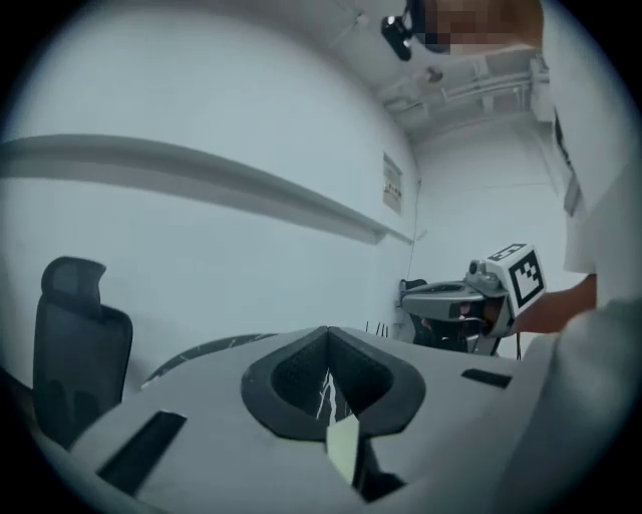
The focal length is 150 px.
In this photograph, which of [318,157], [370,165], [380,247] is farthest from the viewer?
[380,247]

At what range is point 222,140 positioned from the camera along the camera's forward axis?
471 millimetres

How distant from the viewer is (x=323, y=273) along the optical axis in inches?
40.05

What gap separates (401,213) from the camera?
4.849 feet

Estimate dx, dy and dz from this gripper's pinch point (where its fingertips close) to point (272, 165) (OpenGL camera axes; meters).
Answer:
(-0.247, 0.475, -0.514)

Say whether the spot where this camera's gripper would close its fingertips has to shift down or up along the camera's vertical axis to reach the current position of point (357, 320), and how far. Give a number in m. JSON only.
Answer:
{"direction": "down", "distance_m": 0.534}

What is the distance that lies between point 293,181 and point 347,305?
983 millimetres

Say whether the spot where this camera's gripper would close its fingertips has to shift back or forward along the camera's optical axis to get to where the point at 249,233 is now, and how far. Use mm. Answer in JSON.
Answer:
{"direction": "forward", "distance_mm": 601}

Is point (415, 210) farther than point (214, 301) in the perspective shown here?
Yes

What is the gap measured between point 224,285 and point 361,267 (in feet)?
3.367

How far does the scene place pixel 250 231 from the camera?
2.344 ft

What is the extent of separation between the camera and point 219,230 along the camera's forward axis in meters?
0.622

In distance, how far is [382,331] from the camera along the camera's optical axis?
4.081ft

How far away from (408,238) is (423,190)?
74.6 cm

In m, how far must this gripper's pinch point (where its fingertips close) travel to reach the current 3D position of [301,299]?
0.851

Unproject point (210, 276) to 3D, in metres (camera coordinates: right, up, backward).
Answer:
(-0.527, -0.097, -0.604)

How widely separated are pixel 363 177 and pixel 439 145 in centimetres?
168.2

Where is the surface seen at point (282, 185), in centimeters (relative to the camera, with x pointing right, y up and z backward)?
(-21.2, 36.3, -72.2)

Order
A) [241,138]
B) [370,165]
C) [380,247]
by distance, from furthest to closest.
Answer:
[380,247], [370,165], [241,138]

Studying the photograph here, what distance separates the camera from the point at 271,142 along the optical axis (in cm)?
60.3

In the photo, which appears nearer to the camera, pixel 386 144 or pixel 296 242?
pixel 296 242

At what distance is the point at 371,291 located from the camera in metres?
1.396

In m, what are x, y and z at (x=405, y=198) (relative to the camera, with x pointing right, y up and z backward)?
(0.933, 0.654, -1.540)

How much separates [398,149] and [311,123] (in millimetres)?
1289

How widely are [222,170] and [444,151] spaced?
2496 millimetres

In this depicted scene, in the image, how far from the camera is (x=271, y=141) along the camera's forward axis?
603 mm
